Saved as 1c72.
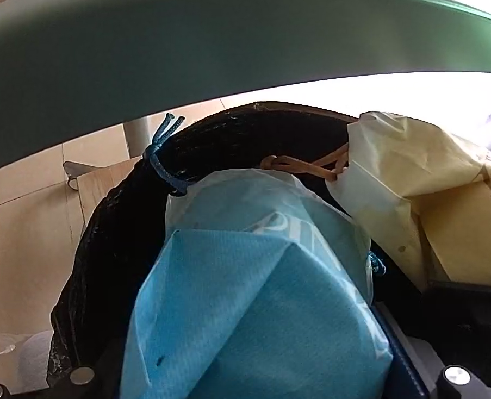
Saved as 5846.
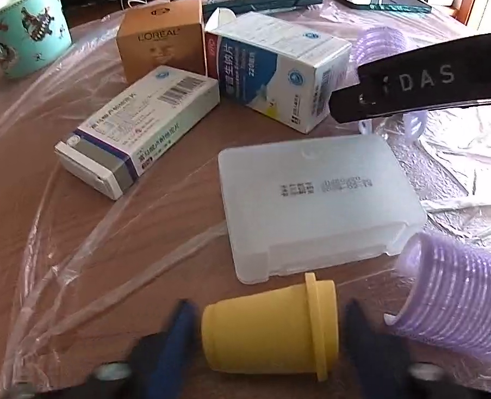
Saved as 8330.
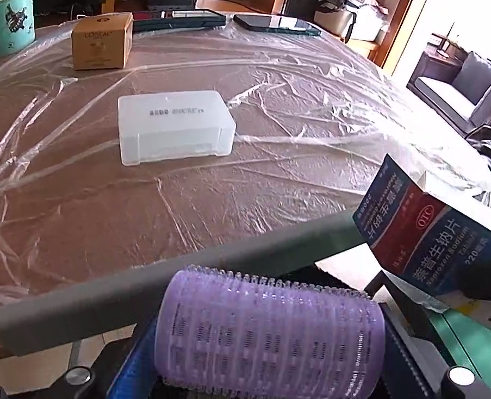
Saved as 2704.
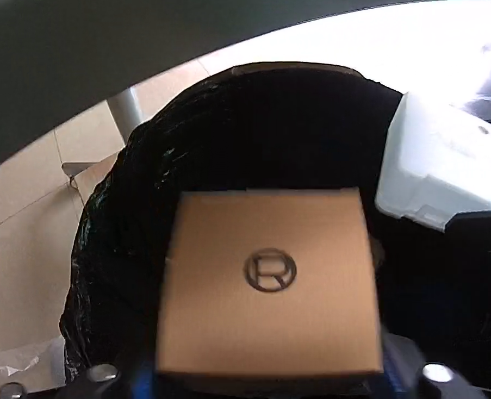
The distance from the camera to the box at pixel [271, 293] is eight centimetres.
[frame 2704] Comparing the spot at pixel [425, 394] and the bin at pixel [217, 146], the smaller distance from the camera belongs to the spot at pixel [425, 394].
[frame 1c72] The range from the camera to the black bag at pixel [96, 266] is fourteen centimetres.
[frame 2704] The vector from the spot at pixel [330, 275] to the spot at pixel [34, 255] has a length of fifty-eight centimetres.
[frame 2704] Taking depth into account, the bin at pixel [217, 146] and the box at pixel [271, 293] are thirteen centimetres apart.
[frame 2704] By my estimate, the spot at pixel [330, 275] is eight centimetres from the camera.
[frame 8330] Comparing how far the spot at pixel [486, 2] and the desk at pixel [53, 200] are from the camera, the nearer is the desk at pixel [53, 200].
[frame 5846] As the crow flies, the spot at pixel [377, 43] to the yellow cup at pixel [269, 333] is seventeen centimetres.
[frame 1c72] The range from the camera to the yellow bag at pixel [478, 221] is ten centimetres.
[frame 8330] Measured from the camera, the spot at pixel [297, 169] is twenty-five centimetres away.
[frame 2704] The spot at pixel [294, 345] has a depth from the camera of seven centimetres.
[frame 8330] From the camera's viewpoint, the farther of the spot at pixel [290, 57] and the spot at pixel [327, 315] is the spot at pixel [290, 57].
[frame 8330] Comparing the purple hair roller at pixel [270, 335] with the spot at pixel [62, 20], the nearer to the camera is the purple hair roller at pixel [270, 335].
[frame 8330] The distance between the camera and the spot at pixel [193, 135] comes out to twenty-two centimetres.
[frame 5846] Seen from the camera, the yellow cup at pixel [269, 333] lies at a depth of nine centimetres.
